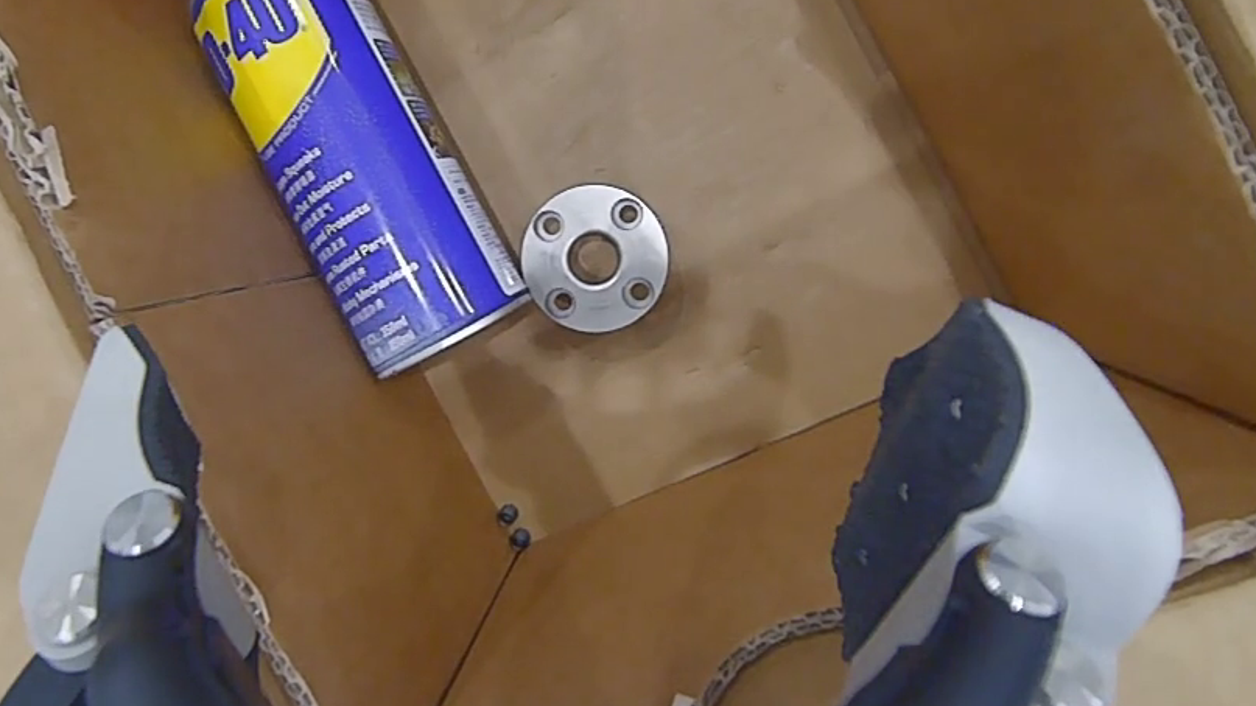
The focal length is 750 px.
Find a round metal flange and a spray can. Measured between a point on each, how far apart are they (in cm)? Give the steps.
Round metal flange: pixel (598, 251), depth ≈ 29.9 cm
Spray can: pixel (383, 204), depth ≈ 25.6 cm
Difference in the image plane ≈ 7.8 cm
Depth difference = 29.9 - 25.6 = 4.3 cm
Straight-line distance = √(difference in the image plane² + depth difference²) = √(7.8² + 4.3²) = 8.9 cm
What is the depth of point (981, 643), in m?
0.066
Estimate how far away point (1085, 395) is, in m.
0.079
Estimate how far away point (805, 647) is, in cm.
17.1
